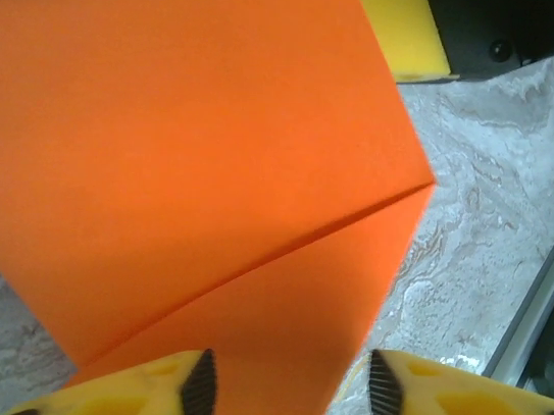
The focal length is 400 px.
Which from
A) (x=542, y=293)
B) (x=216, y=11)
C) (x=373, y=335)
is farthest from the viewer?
(x=542, y=293)

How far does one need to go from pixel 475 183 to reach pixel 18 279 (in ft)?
0.807

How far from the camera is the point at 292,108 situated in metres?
0.091

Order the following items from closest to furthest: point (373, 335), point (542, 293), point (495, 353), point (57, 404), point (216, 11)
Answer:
point (57, 404) < point (216, 11) < point (373, 335) < point (495, 353) < point (542, 293)

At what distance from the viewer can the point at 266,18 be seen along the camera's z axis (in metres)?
0.089

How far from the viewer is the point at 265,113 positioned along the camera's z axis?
9.1 cm

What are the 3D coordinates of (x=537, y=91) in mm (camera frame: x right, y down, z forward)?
(220, -99, 334)

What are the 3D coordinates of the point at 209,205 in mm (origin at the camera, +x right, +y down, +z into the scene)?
(-16, 0, 93)

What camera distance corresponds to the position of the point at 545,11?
0.311ft

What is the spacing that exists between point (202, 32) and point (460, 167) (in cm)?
20.5

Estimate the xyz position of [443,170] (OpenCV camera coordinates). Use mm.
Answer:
(98, -22, 234)

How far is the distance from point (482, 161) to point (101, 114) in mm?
245

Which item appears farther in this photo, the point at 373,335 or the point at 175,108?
the point at 373,335

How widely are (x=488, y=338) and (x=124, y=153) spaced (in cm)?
22.7

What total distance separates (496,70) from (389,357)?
3.20 inches

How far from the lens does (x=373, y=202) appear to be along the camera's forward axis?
0.309 ft

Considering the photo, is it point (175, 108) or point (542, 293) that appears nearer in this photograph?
point (175, 108)

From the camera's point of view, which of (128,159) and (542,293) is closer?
(128,159)

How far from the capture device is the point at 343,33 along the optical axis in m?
0.091

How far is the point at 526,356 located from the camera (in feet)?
0.812

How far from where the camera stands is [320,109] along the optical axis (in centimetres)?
9.1

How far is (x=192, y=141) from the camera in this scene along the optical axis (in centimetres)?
9.1
